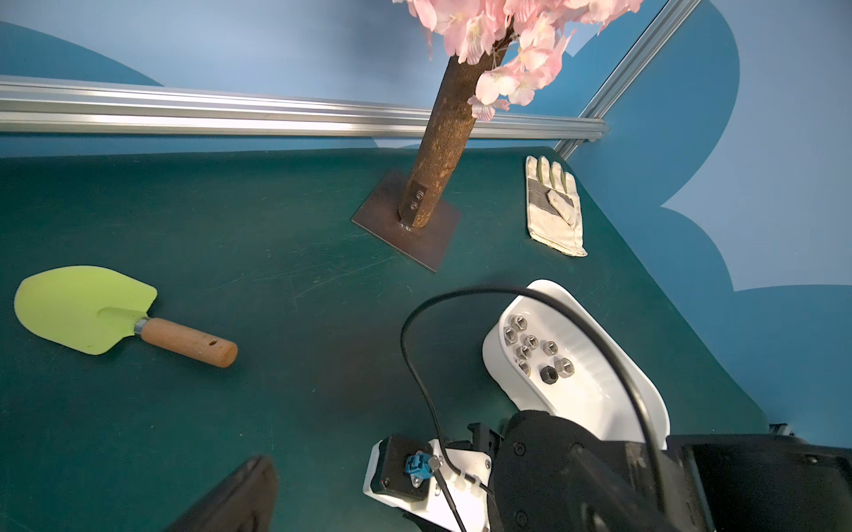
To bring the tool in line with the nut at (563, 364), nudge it right.
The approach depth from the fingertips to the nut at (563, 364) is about 0.275m.
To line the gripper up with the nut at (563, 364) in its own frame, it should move 0.207m to the right and 0.201m down.
